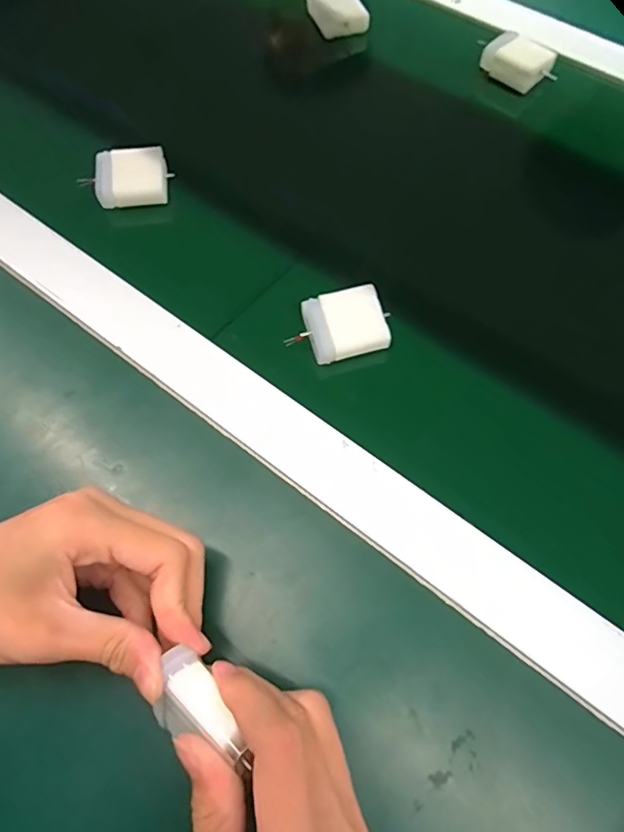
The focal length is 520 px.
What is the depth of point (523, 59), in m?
0.424
